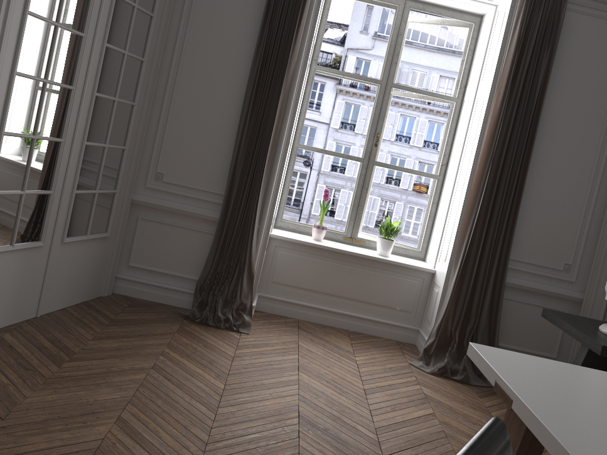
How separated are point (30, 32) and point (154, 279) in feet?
7.15

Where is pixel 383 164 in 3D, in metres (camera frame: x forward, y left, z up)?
(5.09, -0.74, 0.59)

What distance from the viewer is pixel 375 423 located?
10.8 feet

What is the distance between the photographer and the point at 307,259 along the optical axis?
4.89 m

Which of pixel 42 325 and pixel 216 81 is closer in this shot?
pixel 42 325

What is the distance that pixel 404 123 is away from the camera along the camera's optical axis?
25.8ft

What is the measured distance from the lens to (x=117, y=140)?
13.1 feet

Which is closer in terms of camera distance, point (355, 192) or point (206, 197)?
point (206, 197)

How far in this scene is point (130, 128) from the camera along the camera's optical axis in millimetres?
4103

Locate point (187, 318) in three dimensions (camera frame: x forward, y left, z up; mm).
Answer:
(4325, 887, -691)

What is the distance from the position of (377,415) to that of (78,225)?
2335 mm

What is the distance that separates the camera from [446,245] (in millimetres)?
4700

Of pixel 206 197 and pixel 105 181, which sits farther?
pixel 206 197

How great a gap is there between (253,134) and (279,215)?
1.02m

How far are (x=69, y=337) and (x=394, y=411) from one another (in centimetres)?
206

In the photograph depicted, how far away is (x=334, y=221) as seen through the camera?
8089mm

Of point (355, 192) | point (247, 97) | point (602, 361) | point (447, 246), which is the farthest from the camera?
point (355, 192)

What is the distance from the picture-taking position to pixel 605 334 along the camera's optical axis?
3463mm

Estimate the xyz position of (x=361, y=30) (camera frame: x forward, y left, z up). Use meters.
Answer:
(7.70, -0.82, 2.81)

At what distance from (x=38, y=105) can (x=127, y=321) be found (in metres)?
1.61

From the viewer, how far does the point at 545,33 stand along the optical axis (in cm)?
424

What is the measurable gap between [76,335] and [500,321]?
322 cm

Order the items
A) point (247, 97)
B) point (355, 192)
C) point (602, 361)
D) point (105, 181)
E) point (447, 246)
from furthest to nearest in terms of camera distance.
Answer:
point (355, 192)
point (447, 246)
point (247, 97)
point (105, 181)
point (602, 361)
